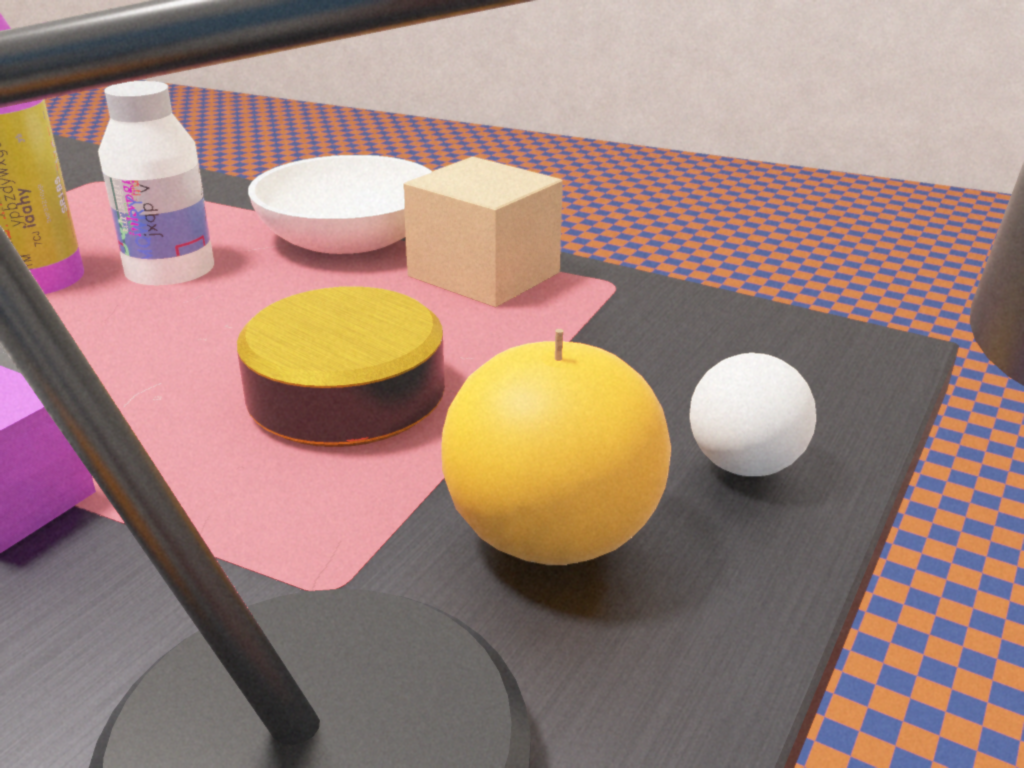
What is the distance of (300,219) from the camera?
0.52 meters

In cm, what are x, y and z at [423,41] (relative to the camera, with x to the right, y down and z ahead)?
(-28.0, -108.2, 308.9)

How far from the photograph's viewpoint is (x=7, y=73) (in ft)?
0.53

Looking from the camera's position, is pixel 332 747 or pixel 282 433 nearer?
pixel 332 747

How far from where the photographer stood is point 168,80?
357.4 cm

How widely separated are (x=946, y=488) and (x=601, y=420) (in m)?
1.34

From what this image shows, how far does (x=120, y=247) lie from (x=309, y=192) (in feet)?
0.41

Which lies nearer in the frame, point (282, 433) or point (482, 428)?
point (482, 428)

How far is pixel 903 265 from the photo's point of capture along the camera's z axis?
7.181 ft

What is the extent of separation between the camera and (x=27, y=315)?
0.19 metres

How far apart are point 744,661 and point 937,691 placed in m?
0.98

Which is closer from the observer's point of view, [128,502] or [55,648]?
[128,502]

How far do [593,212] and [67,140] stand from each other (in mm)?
1817

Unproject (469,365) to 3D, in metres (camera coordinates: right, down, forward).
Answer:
(-0.020, -0.009, 0.449)

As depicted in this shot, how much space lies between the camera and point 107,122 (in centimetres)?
313.3

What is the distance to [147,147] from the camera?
48.9 cm

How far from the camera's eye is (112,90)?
19.25 inches
